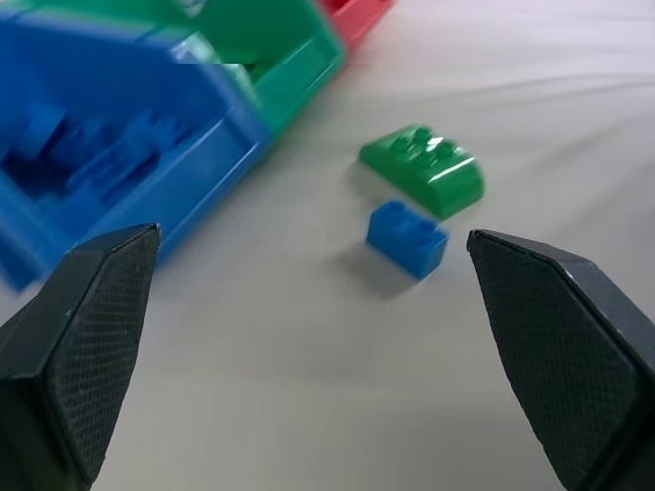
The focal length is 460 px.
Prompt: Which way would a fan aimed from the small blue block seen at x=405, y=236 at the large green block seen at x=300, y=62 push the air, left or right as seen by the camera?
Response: left

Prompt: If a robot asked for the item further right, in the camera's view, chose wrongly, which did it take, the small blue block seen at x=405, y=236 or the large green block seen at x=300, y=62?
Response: the large green block

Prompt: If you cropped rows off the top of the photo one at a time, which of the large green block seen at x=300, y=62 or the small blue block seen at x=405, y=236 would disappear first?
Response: the large green block

